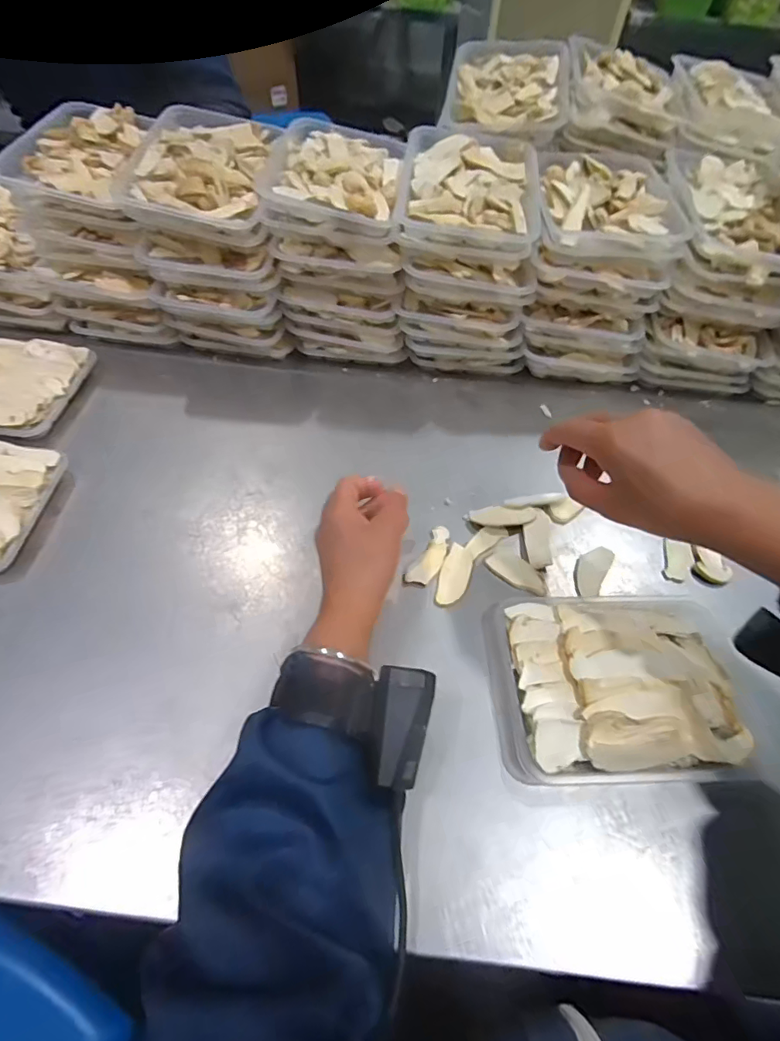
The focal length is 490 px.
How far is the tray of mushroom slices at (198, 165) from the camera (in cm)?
50.4
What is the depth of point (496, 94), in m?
0.573
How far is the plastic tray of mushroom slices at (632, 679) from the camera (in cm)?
36.9
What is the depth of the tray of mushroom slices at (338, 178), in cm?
50.7
